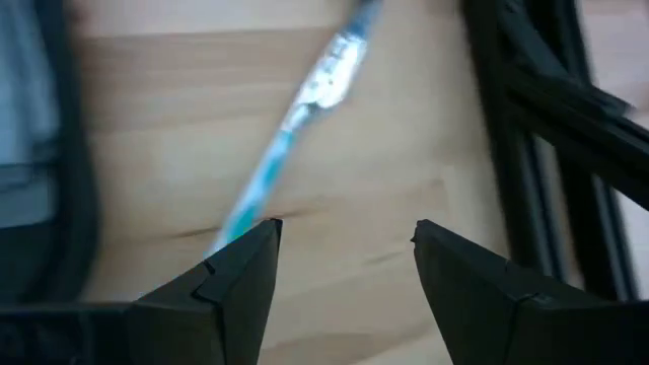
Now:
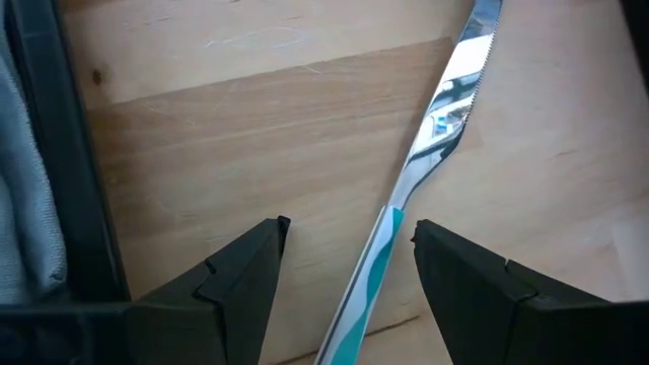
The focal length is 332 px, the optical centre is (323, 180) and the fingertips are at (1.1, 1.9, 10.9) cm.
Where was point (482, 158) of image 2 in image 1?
[355, 111]
